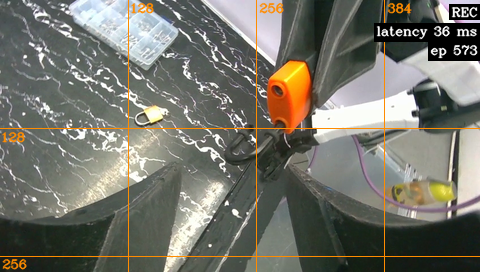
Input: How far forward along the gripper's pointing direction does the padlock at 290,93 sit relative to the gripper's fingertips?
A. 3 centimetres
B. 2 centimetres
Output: A.
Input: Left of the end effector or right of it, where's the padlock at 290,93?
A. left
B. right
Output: B.
